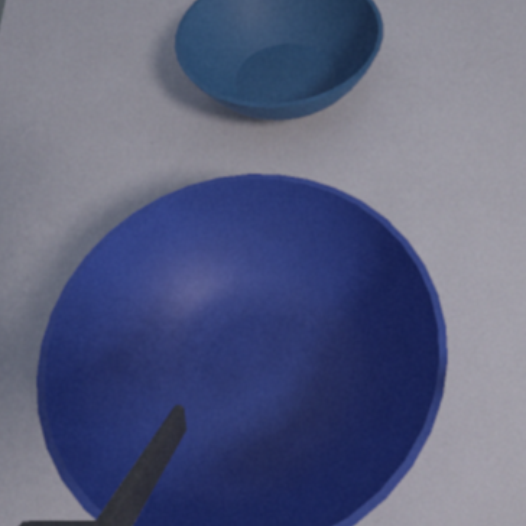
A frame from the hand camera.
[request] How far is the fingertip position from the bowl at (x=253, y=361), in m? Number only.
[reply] 0.094
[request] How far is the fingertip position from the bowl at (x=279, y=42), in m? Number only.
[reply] 0.275
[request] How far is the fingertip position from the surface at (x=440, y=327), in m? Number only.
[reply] 0.052
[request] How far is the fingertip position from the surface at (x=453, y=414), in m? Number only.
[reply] 0.088
